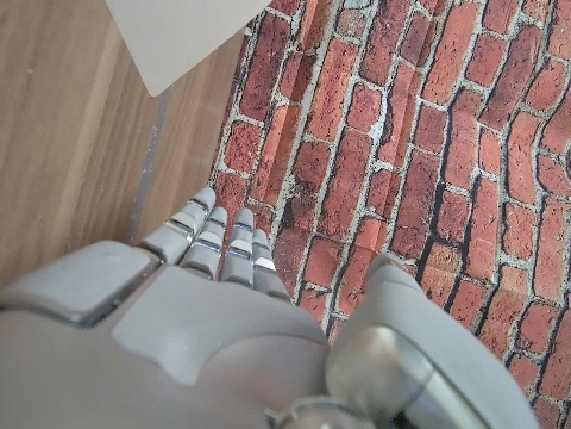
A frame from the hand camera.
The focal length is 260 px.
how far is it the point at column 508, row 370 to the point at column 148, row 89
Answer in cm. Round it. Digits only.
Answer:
72
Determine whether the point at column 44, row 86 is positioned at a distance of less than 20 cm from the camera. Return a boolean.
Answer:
True
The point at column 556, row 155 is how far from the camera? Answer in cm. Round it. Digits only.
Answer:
61
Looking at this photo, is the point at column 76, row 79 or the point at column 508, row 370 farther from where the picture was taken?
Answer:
point at column 508, row 370
